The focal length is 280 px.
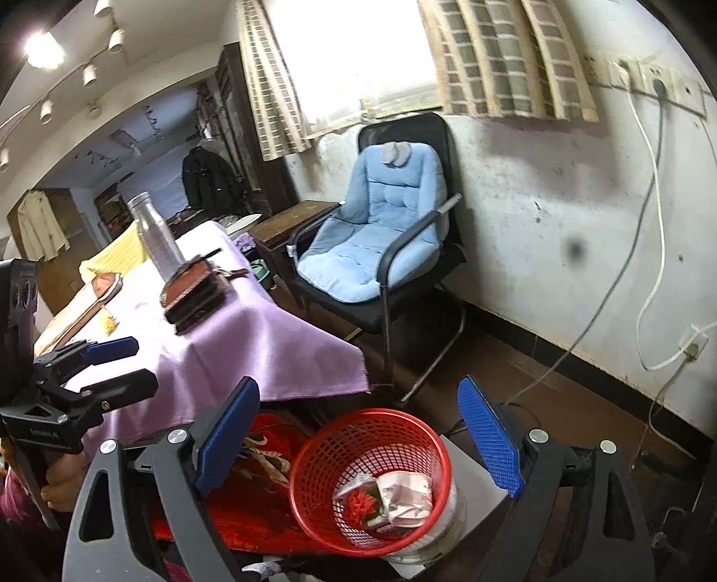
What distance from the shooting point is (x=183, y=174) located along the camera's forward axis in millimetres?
2170

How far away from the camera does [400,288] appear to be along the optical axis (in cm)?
79.1

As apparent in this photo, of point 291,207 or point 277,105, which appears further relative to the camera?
point 291,207

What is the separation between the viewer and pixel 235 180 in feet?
7.775

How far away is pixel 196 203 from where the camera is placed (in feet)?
7.788

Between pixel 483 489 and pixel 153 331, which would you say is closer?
pixel 153 331

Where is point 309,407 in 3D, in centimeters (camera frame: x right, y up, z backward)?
(-8.5, -17.2, -43.7)

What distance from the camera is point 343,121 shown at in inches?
43.44

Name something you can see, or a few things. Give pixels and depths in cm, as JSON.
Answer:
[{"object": "white bucket", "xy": [442, 526], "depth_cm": 27.1}]

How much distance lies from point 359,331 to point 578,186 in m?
1.120

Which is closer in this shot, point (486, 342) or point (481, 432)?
point (481, 432)

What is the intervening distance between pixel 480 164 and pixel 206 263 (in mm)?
799

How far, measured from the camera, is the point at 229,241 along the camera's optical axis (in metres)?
0.614

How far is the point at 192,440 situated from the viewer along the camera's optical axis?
2.60 inches

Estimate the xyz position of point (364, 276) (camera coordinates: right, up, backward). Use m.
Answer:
(0.012, 0.093, -0.866)

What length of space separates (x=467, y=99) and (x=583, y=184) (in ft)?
1.190

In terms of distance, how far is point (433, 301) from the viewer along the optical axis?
4.393 ft

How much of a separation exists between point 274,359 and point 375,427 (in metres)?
0.195
